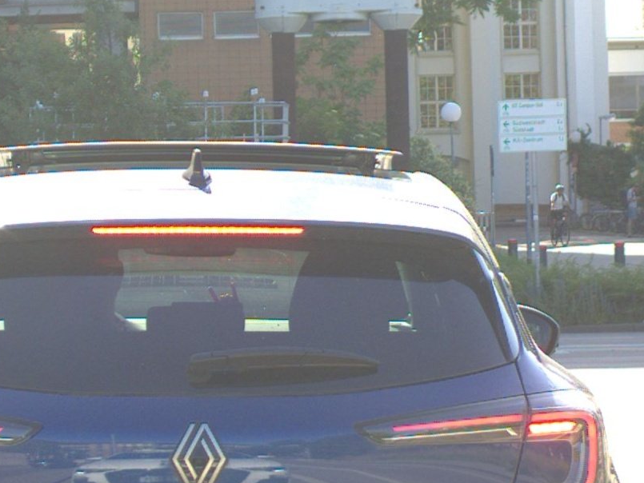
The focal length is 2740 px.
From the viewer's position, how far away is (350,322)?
5059 millimetres

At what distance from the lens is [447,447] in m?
4.97

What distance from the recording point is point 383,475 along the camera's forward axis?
4.94 m

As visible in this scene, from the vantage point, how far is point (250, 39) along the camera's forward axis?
79434 millimetres

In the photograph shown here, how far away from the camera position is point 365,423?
16.0 ft

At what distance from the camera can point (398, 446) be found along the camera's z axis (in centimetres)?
492

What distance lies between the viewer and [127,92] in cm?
4103

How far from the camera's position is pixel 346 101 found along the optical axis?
6375 centimetres

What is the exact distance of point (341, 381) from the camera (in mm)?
4822
